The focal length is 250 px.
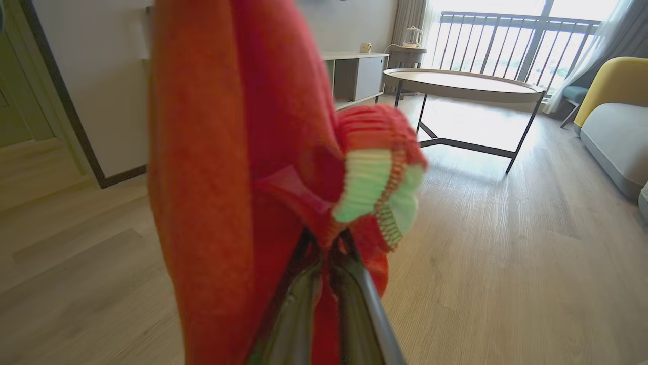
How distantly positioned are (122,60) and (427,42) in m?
3.000

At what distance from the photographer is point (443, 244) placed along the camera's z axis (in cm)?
87.7

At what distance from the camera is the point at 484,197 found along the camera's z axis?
1144 millimetres

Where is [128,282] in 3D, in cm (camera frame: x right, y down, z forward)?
(-56.9, 29.7, 70.6)

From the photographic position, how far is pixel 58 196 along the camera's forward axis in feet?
3.485

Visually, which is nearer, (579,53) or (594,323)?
(594,323)

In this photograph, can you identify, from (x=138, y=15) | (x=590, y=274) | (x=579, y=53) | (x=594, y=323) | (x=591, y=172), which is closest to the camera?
(x=594, y=323)

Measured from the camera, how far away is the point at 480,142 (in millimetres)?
1741

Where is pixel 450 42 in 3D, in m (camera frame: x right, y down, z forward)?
(1.484, -1.614, 2.876)

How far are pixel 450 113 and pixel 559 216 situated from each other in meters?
1.570

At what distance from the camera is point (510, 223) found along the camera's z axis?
98.4 centimetres

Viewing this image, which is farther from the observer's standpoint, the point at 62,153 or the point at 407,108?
the point at 407,108

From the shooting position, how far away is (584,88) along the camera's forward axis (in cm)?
212.9

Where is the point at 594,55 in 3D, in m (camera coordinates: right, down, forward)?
(2.579, -1.195, 2.226)

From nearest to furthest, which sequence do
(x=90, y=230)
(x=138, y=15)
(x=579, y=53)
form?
(x=90, y=230), (x=138, y=15), (x=579, y=53)

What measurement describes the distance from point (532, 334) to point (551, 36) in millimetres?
3205

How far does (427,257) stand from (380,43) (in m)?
2.601

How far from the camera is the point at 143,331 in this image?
1.921ft

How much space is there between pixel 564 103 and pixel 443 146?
1.872 meters

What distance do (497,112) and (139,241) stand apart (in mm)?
3017

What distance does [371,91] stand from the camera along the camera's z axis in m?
2.230

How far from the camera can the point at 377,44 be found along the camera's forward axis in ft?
8.761

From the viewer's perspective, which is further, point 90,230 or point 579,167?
point 579,167
